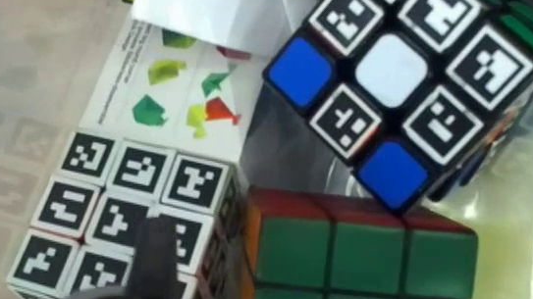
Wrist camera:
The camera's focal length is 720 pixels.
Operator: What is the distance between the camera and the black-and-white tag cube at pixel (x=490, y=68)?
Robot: roughly 16.9 cm
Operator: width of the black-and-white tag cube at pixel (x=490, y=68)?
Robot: roughly 1.6 cm
